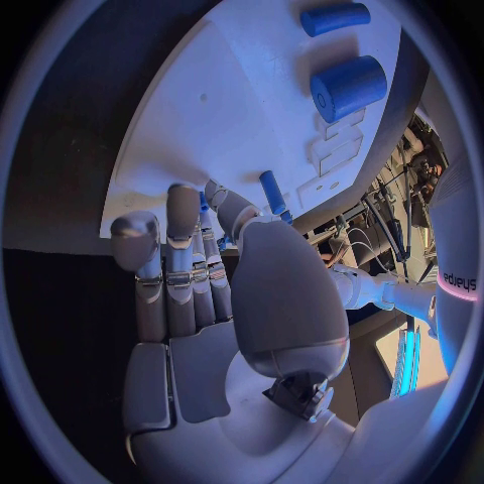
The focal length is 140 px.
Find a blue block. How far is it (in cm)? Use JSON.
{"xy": [274, 197], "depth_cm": 13.0}
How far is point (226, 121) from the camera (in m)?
0.09
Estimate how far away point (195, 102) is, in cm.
6.7
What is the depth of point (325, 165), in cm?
14.2
